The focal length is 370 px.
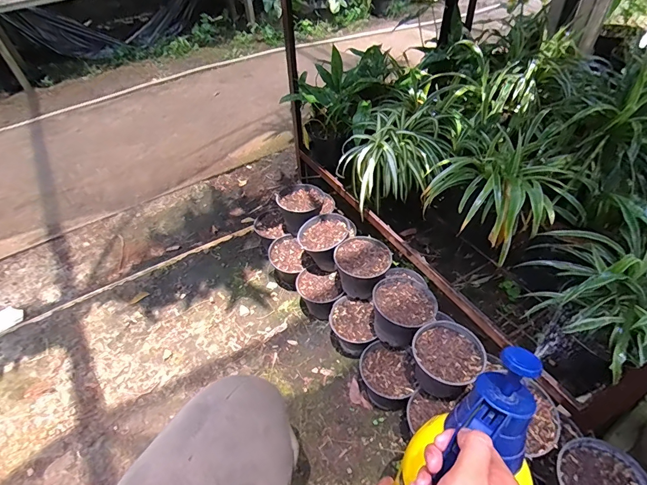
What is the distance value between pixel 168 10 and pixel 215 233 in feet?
6.482

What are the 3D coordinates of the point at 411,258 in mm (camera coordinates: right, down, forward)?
(212, 39, 897)

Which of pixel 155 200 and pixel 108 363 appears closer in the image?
pixel 108 363

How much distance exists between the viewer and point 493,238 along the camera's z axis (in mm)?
756

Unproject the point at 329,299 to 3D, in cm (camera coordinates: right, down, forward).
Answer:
(1.3, 13.3, 87.1)

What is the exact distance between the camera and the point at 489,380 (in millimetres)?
363

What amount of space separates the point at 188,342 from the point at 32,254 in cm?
67.0

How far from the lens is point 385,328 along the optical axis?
0.758m

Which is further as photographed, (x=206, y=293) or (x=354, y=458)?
(x=206, y=293)

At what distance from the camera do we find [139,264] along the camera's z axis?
1.103 meters

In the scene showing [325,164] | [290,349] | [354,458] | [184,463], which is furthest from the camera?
[325,164]

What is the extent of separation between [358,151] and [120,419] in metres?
0.814

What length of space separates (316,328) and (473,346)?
380mm

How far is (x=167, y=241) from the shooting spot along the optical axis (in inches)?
46.24

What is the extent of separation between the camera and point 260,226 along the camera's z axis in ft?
3.470

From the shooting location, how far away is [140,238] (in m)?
1.197

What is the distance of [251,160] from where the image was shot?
1461 mm

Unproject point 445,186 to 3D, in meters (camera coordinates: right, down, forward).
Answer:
(0.263, -0.122, 0.800)

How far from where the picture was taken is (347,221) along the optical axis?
35.10 inches

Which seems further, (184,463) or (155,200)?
(155,200)

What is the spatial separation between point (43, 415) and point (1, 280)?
0.539 meters

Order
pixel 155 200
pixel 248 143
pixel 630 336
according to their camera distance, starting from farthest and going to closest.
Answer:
1. pixel 248 143
2. pixel 155 200
3. pixel 630 336

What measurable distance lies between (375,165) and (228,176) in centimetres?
69.0
